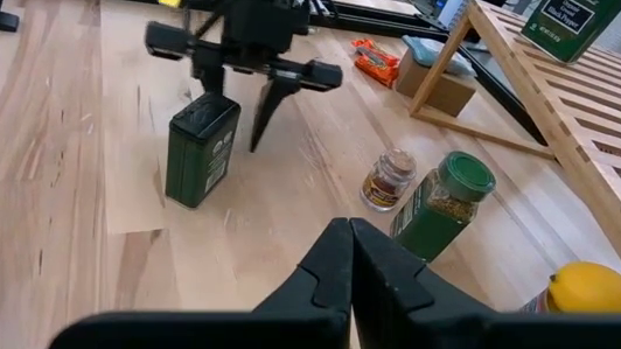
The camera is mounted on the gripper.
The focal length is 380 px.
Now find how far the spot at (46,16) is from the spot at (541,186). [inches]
Estimated: 26.4in.
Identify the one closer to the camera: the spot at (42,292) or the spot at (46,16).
The spot at (42,292) is the nearer one.
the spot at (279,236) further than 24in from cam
No
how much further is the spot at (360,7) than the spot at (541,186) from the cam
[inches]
Just about 8.0in.
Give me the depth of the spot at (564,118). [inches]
Somewhere near 10.6in.
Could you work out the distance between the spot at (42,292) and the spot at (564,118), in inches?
It's about 14.8in.
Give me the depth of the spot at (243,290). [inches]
Roughly 11.3in from the viewpoint.
